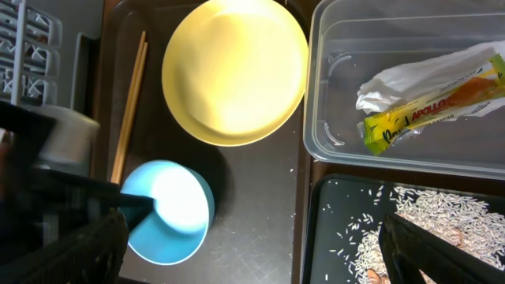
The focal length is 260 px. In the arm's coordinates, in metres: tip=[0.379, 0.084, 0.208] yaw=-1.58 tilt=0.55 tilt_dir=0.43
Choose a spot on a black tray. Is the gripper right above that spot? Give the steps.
Black tray: pixel (349, 201)
Spot straight below the gripper: (296, 182)
Error right in the image: about 0.059 m
Error up in the image: about -0.019 m
Image right, in the arm's axes = (cos(yaw), sin(yaw)) = (cos(-1.58), sin(-1.58)) = (-0.009, -1.000)
Image up, in the arm's axes = (-sin(yaw), cos(yaw)) = (1.000, -0.009)
Move = error right * image right + error up * image up = 0.059 * (-0.009, -1.000) + (-0.019) * (1.000, -0.009) = (-0.020, -0.059) m
Target = tip + move = (0.379, 0.084) + (-0.020, -0.059) = (0.359, 0.025) m
Length of the move = sqrt((-0.020)^2 + (-0.059)^2) = 0.062 m
Lined up (within 0.02 m)? 0.062 >= 0.02, so no
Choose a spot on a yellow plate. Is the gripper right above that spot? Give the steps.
Yellow plate: pixel (233, 70)
Spot straight below the gripper: (296, 182)
Error right in the image: about -0.077 m
Error up in the image: about 0.138 m
Image right, in the arm's axes = (cos(yaw), sin(yaw)) = (cos(-1.58), sin(-1.58)) = (-0.009, -1.000)
Image up, in the arm's axes = (-sin(yaw), cos(yaw)) = (1.000, -0.009)
Move = error right * image right + error up * image up = -0.077 * (-0.009, -1.000) + 0.138 * (1.000, -0.009) = (0.139, 0.076) m
Target = tip + move = (0.379, 0.084) + (0.139, 0.076) = (0.518, 0.160) m
Length of the move = sqrt(0.139^2 + 0.076^2) = 0.158 m
Lined up (within 0.02 m)? 0.158 >= 0.02, so no
